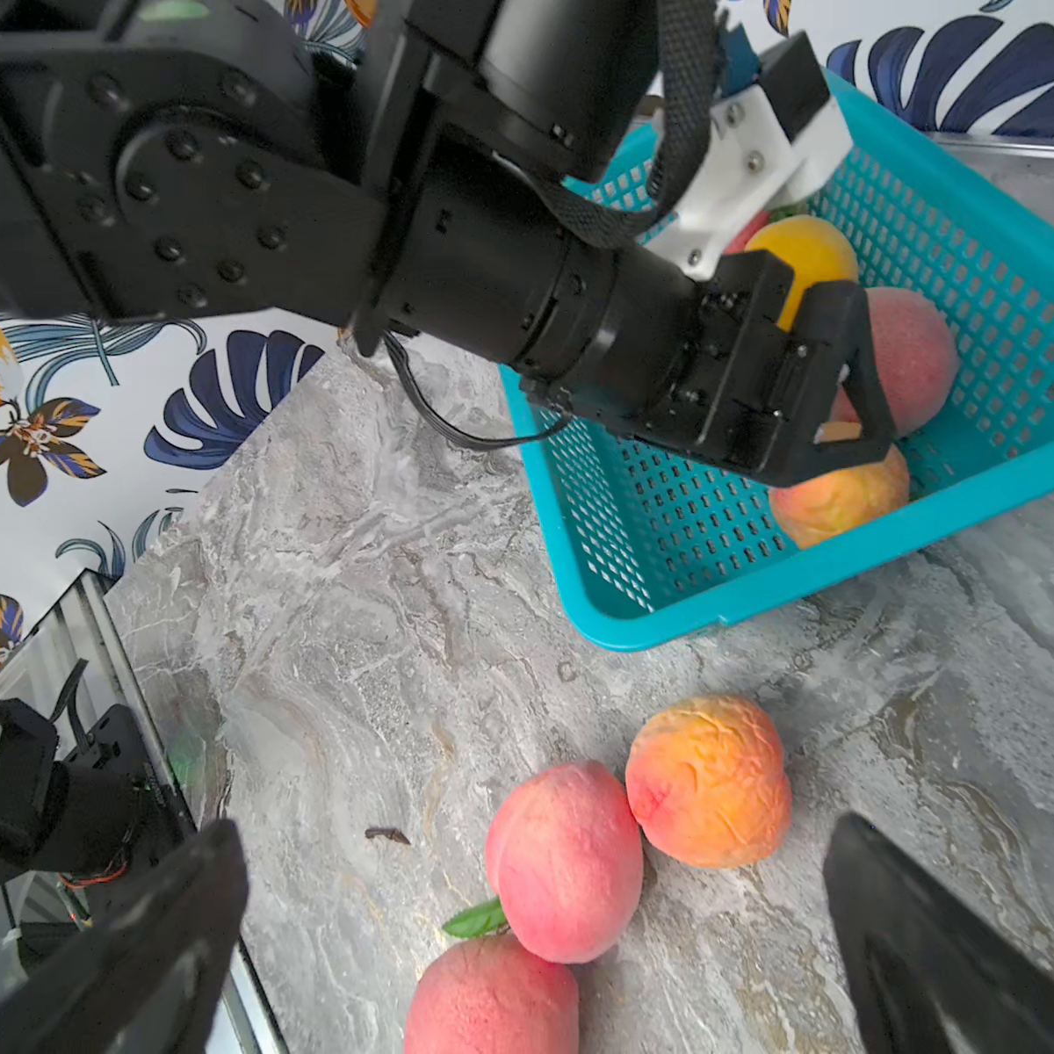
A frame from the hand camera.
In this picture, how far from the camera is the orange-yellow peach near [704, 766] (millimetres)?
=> 250mm
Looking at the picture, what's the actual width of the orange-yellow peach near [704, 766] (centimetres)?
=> 6.7cm
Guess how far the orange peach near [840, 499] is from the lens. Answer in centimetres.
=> 28.1cm
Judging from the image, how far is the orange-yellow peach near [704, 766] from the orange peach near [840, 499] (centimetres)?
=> 13.3cm
